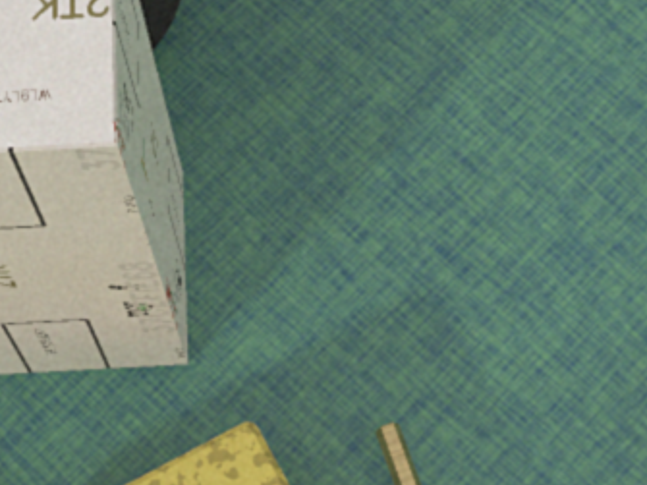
Depth of the point at column 429, row 362 minus depth of the point at column 143, row 58? 3.4 inches
Estimate the distance between the camera and the point at column 292, row 26. 26.6 inches
Depth reading at the point at column 35, row 51? 19.0 inches
